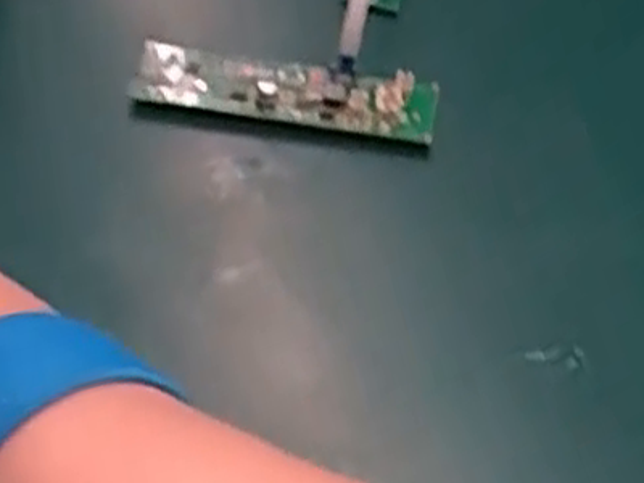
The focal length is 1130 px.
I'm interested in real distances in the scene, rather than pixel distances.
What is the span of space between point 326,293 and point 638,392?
81 millimetres

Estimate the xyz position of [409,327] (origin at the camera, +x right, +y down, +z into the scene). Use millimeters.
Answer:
(22, 21, 282)

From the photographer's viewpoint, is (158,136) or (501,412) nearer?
(501,412)

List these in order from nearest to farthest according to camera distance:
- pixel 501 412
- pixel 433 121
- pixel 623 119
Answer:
pixel 501 412, pixel 433 121, pixel 623 119

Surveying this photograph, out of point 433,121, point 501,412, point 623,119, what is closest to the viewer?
point 501,412

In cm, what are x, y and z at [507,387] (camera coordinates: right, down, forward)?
(4.5, 3.6, 27.8)

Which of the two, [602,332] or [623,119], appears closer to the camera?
[602,332]

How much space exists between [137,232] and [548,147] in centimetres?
12.7

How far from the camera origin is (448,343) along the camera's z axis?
0.922ft

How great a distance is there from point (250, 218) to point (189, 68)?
0.051m

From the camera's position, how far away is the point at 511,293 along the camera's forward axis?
0.291 metres

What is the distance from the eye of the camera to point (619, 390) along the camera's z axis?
285 mm

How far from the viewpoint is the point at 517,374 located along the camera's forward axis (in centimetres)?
27.9

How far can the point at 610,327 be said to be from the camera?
0.965 feet

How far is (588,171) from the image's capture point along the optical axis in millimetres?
341

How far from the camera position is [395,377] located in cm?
27.7

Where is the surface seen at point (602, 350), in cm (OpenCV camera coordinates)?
(7.1, 2.7, 29.0)

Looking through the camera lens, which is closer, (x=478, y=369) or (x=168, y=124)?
(x=478, y=369)

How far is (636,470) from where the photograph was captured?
272mm

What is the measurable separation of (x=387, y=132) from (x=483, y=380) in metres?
0.071

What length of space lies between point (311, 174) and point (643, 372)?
0.098m

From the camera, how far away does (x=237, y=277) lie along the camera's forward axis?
0.286 m

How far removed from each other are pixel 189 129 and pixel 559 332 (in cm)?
11.3
